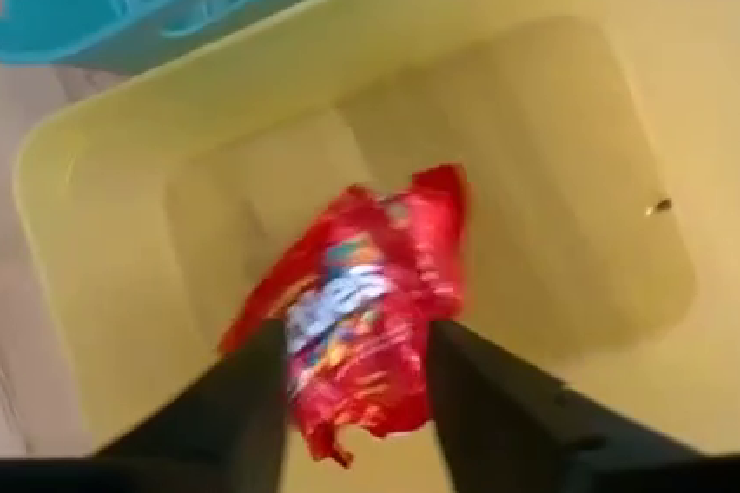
(1) What forward advance puts the fingertips level with the red candy packet at pixel column 362, row 304 (millimetres)? Answer in JSON.
Solution: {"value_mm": 45}
